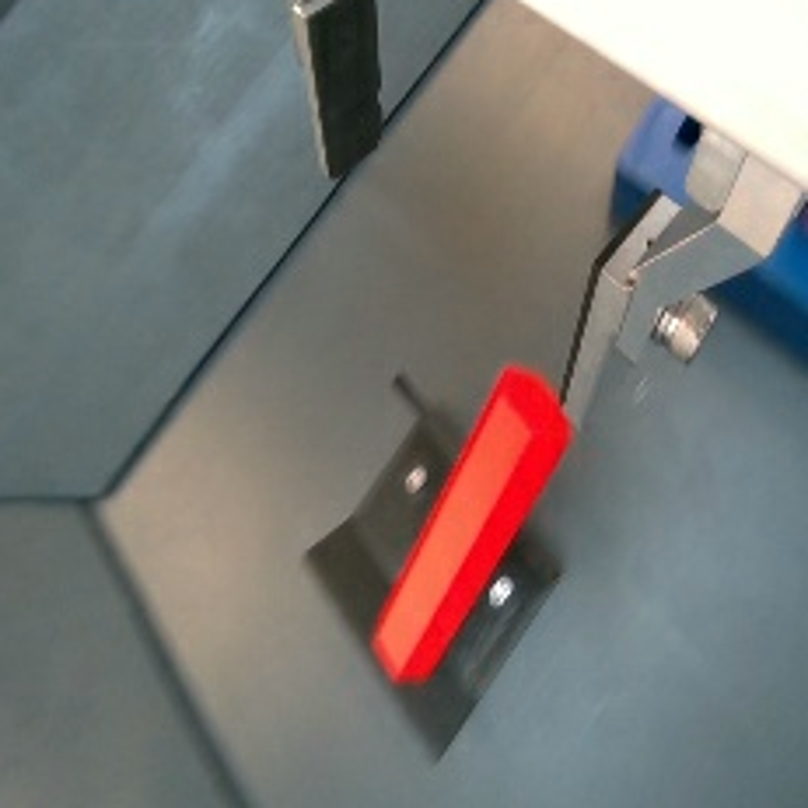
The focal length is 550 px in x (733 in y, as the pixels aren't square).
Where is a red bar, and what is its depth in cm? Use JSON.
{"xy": [522, 431], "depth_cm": 24.0}
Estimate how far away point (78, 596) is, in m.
0.382
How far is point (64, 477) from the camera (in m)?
0.406
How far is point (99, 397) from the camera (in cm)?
40.2
